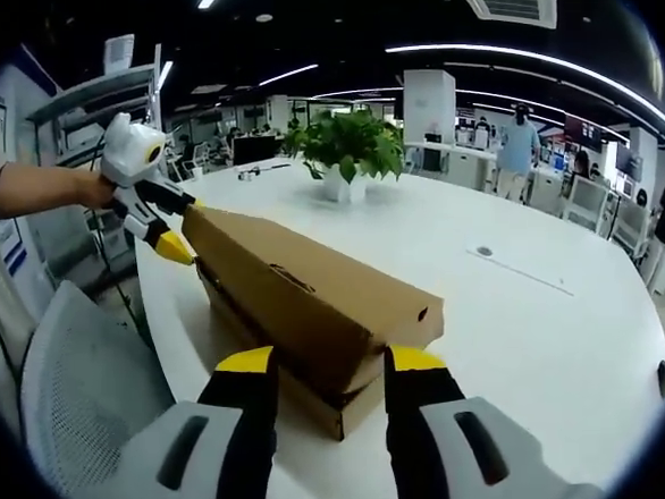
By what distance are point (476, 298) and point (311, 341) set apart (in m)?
0.333

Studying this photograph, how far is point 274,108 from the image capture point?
555.9 centimetres

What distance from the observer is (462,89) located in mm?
4431

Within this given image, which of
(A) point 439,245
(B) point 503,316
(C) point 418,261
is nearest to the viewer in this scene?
(B) point 503,316

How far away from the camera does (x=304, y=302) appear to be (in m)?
0.127

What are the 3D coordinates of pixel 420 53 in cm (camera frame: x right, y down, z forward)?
(181.8, -397.4, 340.9)

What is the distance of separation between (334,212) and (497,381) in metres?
0.577

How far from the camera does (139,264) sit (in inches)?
17.75

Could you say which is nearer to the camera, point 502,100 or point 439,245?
point 439,245

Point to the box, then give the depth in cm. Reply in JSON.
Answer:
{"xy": [305, 305], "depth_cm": 12.6}

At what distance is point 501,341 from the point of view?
256mm

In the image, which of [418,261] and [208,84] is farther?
[208,84]

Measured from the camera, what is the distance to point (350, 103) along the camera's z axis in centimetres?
563.5

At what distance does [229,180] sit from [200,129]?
6.027m

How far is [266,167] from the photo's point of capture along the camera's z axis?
1.414 meters

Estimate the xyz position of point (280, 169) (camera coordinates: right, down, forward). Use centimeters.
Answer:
(-29.9, -46.4, 131.3)

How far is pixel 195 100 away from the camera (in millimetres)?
4893

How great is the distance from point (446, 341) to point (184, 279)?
46.8cm
